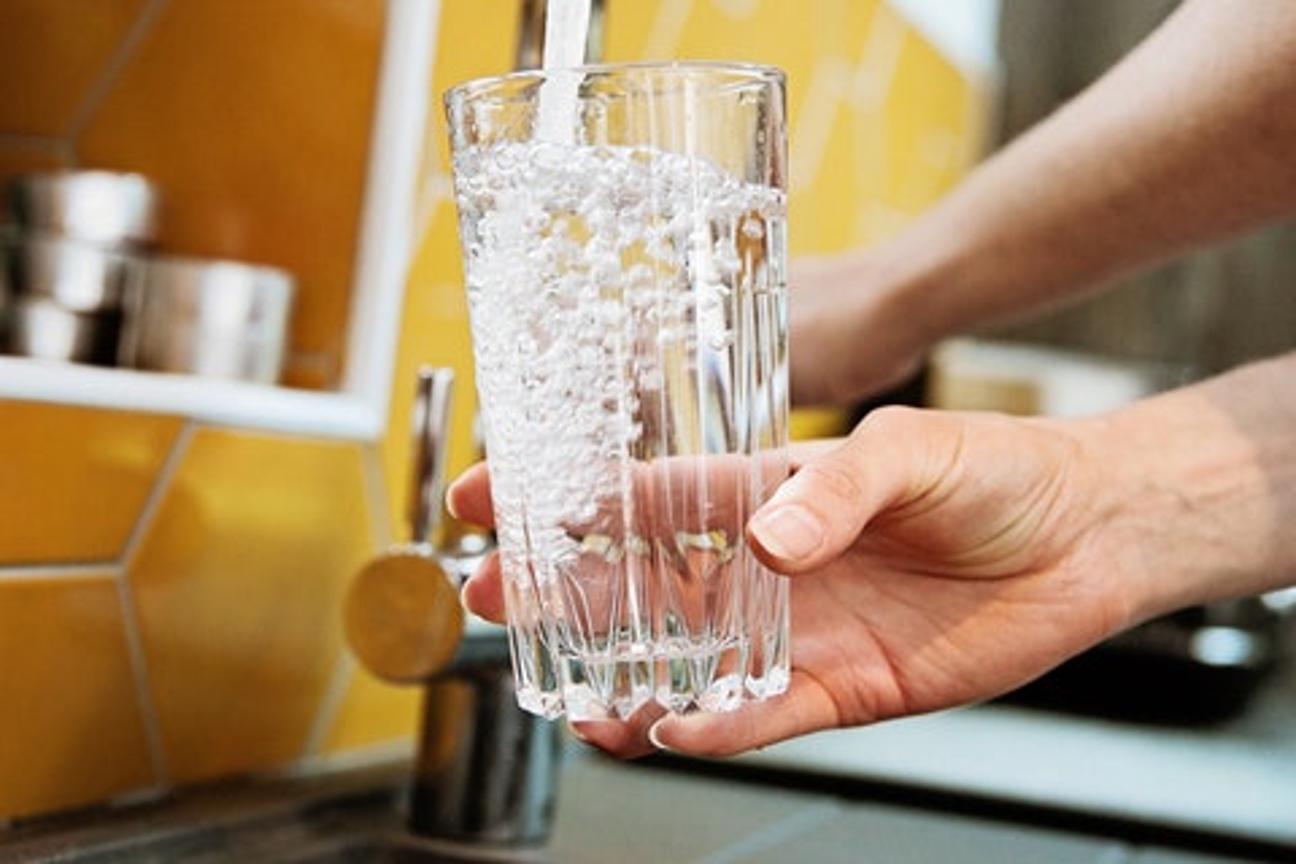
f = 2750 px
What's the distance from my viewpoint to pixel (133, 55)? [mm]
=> Around 843 mm
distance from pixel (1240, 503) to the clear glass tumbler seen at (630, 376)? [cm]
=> Around 23.6 cm
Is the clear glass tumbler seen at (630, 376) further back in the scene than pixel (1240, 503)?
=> Nope
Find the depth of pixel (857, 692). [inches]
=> Around 28.7 in
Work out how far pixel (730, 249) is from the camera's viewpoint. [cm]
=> Around 62.4 cm
